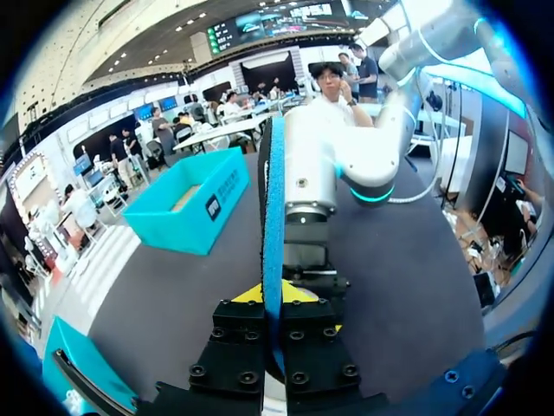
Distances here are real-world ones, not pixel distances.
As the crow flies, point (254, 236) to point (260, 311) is 38.0 centimetres.
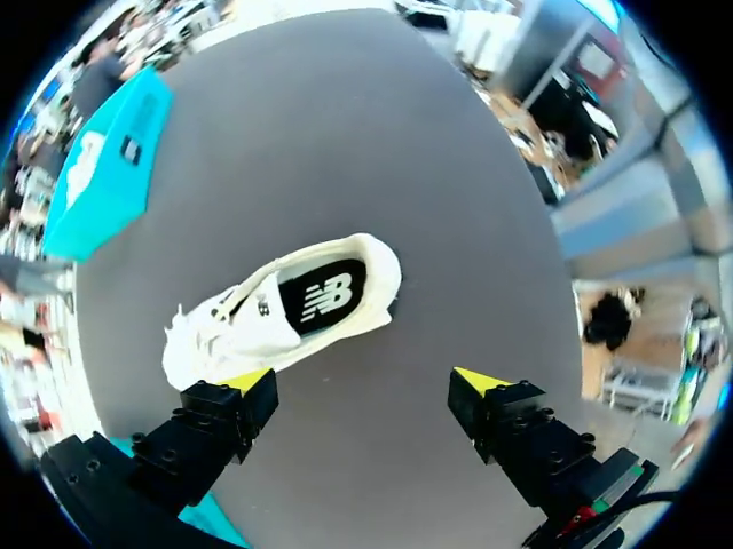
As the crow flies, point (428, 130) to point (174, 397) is 54.5 centimetres.
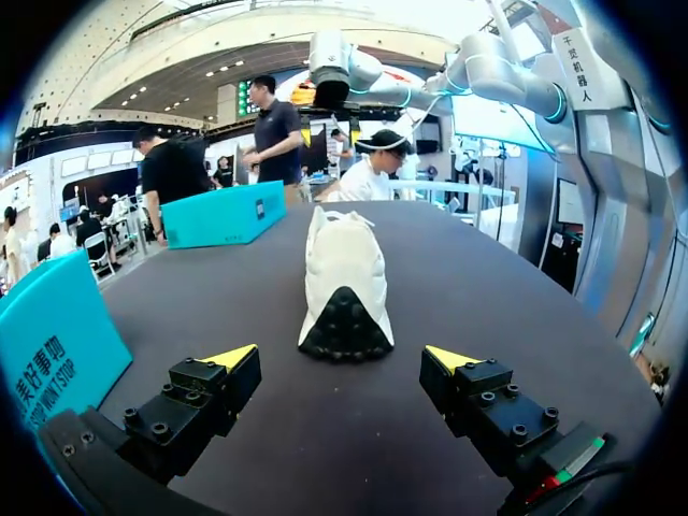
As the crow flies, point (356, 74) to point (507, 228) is 188.2 centimetres.
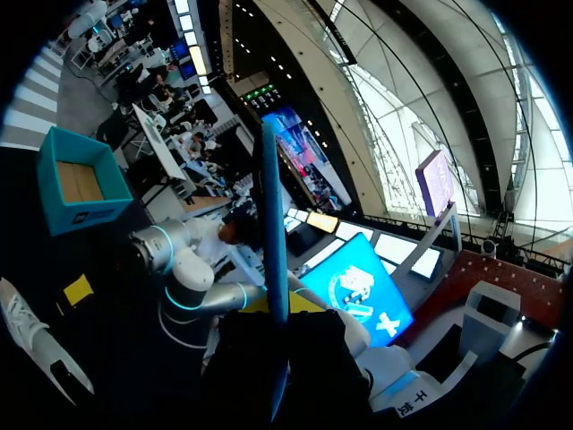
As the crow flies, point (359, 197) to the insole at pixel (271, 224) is 637.0 centimetres.
